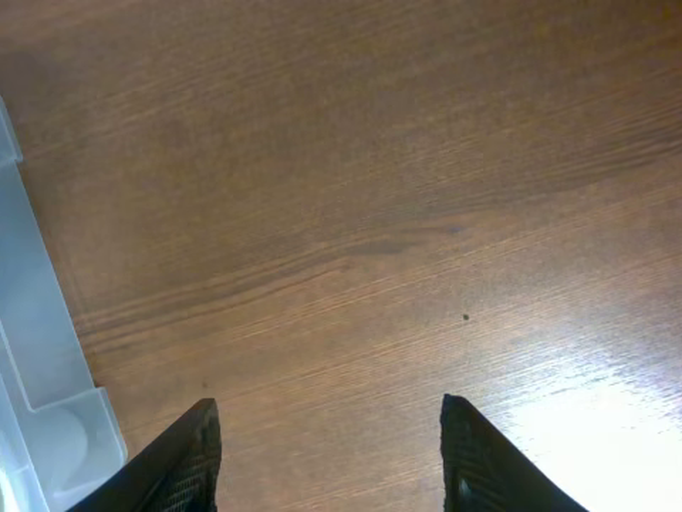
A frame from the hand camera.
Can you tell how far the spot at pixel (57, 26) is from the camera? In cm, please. about 38.3 centimeters
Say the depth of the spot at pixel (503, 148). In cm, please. about 38.6 centimeters
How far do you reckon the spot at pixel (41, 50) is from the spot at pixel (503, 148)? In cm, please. about 40.2 centimeters
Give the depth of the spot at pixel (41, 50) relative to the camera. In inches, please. about 15.1 inches
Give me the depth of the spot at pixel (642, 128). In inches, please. about 15.2 inches
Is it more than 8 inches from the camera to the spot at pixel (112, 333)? yes
